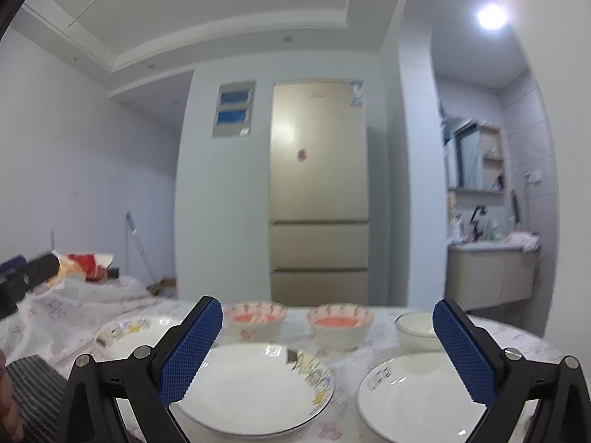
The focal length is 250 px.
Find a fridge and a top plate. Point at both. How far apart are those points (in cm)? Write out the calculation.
Fridge: at (318, 216), depth ≈ 127.2 cm
Top plate: at (413, 400), depth ≈ 24.0 cm
Difference across the image ≈ 30.4 cm
Depth difference = 127.2 - 24.0 = 103.2 cm
Distance = sqrt(difference across the image^2 + depth difference^2) = sqrt(30.4^2 + 103.2^2) = 107.6 cm
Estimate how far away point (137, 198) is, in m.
2.564
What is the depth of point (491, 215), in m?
1.762
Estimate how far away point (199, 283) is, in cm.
178.1
